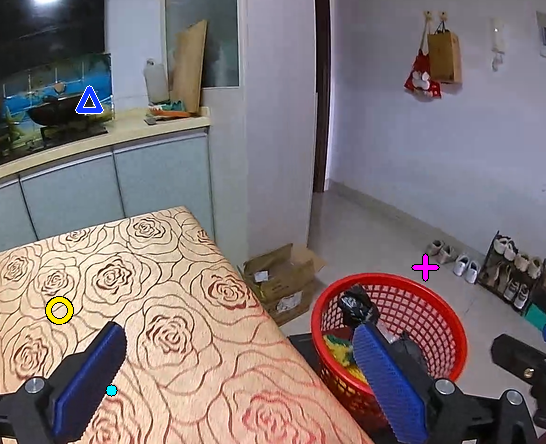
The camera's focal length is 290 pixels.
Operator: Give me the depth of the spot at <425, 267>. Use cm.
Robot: 157
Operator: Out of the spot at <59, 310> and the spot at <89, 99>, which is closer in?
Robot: spot at <59, 310>
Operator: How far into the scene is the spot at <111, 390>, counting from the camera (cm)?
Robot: 21
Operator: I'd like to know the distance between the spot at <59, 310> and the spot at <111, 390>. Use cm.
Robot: 15
